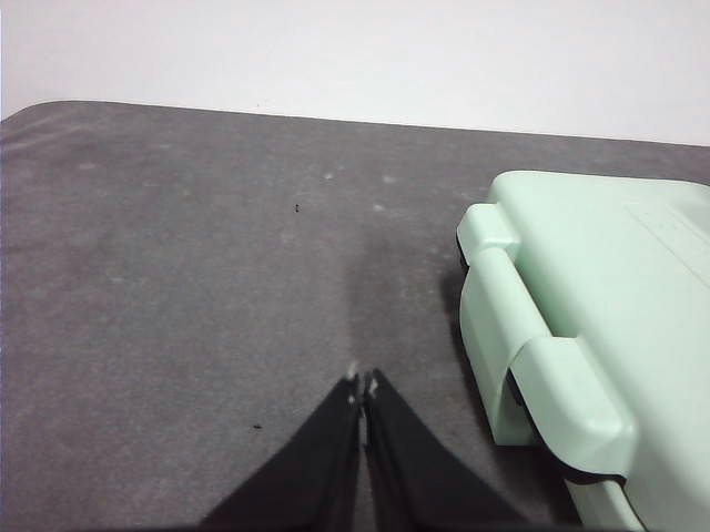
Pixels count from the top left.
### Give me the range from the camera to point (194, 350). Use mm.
294 mm from the camera.

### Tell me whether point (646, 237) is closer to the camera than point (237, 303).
Yep.

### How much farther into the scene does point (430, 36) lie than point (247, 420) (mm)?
391 mm, approximately.

